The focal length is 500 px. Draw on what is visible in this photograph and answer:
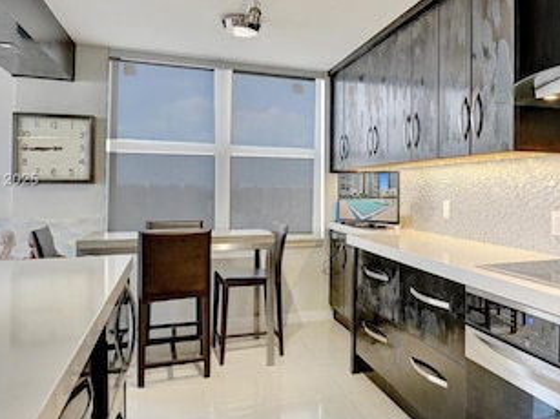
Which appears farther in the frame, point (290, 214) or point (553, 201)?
point (290, 214)

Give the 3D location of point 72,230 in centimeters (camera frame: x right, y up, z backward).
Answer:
(-154, -14, -436)

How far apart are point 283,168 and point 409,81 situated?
6.43 feet

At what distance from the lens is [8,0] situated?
270cm

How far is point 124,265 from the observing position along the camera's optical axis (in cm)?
220

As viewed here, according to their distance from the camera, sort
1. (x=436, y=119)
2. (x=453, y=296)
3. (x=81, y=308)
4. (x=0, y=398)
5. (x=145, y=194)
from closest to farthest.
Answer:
(x=0, y=398) → (x=81, y=308) → (x=453, y=296) → (x=436, y=119) → (x=145, y=194)

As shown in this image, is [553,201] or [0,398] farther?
[553,201]

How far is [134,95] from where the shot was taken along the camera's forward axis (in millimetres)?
4509

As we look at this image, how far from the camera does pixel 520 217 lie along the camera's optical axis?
2428 mm

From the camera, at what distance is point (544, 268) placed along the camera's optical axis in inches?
71.0

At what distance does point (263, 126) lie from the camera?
15.5ft

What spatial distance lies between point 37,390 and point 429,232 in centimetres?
291

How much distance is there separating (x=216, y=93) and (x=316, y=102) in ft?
3.02

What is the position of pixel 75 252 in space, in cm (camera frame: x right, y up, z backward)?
(-136, -28, -394)

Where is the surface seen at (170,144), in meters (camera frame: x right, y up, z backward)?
(-0.88, 0.57, -4.57)

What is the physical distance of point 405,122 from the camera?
123 inches

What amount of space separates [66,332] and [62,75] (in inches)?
134

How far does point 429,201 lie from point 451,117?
39.6 inches

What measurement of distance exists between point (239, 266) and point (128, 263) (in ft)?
7.61

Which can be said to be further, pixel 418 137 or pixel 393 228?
pixel 393 228

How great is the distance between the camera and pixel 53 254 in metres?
3.65

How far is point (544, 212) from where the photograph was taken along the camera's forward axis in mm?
2248

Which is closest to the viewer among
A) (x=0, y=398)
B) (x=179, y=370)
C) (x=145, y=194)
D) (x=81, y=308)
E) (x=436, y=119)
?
(x=0, y=398)
